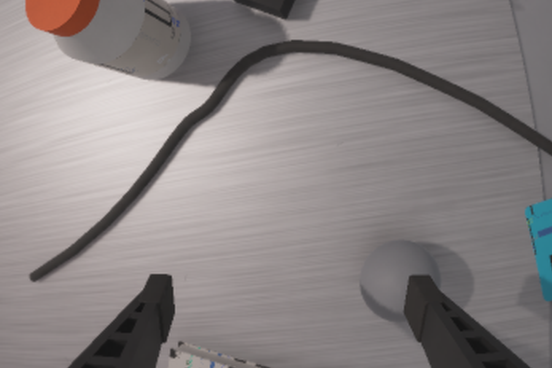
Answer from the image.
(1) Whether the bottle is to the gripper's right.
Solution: no
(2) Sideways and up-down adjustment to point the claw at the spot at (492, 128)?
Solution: 10.7 cm to the right and 4.4 cm up
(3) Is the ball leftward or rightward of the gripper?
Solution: right
